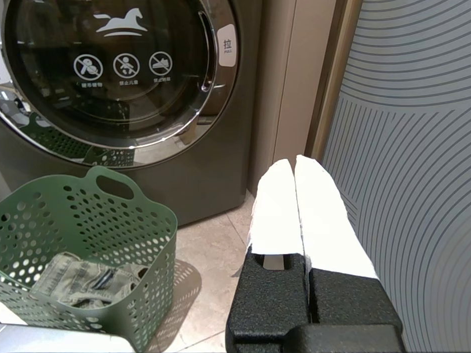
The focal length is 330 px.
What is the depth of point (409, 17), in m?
0.432
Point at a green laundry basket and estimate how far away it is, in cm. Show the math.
Position in the image: (59, 216)
Endpoints: (8, 197), (164, 316)
Size in pixels = sqrt((164 - 8)^2 + (316 - 197)^2) = 196 px
Physical size: about 45.0 cm
Depth = focal length * physical size / size in pixels = 330 * 45.0 / 196 = 75.8 cm
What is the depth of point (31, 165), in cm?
75.1
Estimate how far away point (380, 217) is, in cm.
57.4
